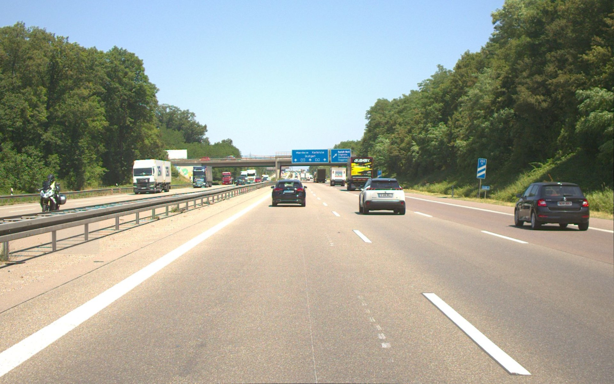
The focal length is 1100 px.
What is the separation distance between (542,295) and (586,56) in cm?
5712

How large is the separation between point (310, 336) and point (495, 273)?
774cm

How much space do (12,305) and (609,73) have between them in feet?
177

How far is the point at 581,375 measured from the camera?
338 inches

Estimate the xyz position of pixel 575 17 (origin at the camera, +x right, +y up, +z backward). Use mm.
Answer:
(16801, 10542, -68018)

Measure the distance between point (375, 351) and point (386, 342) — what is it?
434 millimetres

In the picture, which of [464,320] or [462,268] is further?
[462,268]

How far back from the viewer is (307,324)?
11378 millimetres

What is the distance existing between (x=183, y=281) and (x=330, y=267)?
369 cm

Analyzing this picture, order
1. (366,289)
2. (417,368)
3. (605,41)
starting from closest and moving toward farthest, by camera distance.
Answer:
(417,368) < (366,289) < (605,41)

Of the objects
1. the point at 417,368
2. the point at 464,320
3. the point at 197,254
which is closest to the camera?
the point at 417,368

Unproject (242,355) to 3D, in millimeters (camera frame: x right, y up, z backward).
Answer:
(-537, -1420, -9386)

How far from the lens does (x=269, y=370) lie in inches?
342

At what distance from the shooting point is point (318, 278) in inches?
650

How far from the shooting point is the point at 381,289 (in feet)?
49.7

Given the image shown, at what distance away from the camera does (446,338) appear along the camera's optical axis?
1050 cm

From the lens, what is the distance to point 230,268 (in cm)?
1806

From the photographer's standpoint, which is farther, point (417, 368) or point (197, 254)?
point (197, 254)

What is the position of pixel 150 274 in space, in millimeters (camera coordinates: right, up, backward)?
(-2401, -1329, -17061)

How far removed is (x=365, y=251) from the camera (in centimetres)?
2256

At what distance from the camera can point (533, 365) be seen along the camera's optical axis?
9.08m

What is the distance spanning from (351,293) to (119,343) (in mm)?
5033
